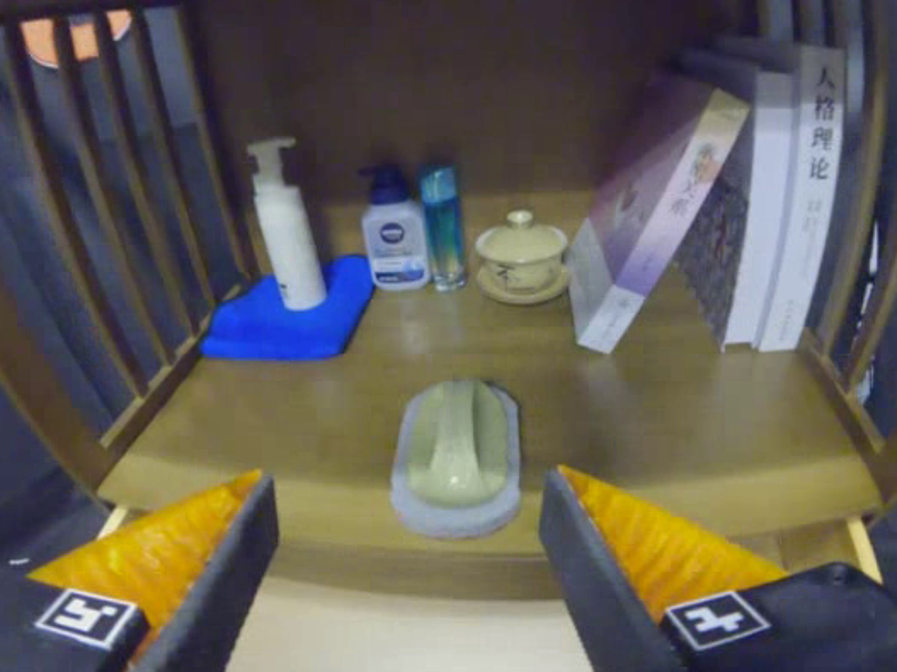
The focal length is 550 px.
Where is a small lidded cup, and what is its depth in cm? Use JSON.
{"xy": [521, 250], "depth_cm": 46.9}
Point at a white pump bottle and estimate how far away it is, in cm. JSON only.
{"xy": [288, 225], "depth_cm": 48.5}
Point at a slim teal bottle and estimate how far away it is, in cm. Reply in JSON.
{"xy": [443, 225], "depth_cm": 50.7}
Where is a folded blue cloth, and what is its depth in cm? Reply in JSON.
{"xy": [279, 322], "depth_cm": 48.1}
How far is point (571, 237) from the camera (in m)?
0.53
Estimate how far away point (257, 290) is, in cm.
54.7
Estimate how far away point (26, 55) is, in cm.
27.5
